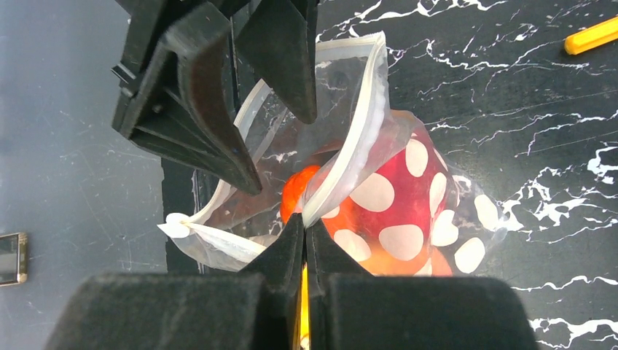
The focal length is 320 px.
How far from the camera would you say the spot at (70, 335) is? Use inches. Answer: It's 1.2 in away.
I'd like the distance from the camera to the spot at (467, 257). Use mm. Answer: Roughly 283 mm from the viewpoint.
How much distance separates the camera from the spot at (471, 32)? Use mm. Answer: 311 mm, roughly.
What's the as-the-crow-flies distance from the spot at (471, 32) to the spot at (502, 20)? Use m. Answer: About 0.028 m apart.
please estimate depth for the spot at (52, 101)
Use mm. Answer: 514 mm.
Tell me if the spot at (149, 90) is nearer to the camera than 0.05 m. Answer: No
